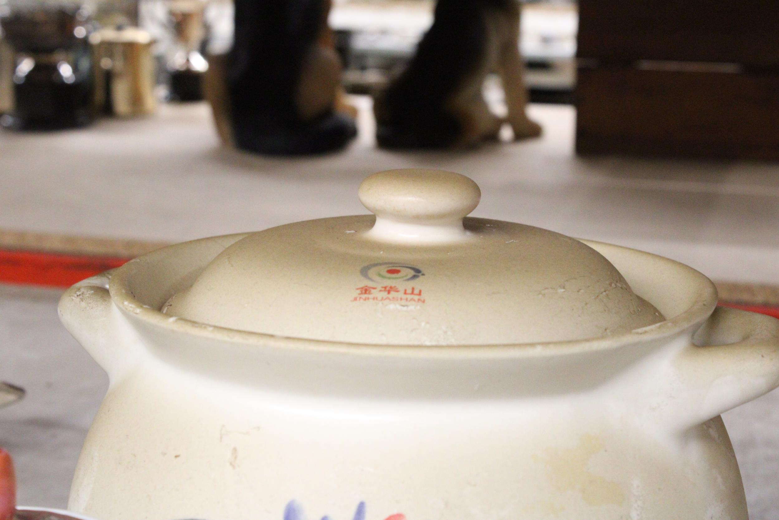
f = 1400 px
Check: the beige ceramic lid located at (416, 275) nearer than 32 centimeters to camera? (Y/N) N
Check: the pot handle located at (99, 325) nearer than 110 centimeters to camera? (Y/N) Y
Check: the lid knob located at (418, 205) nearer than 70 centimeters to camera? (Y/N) Y
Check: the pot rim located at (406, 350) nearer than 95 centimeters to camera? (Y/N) Y
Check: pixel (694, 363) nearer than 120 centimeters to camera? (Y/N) Y
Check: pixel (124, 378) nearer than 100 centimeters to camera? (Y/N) Y
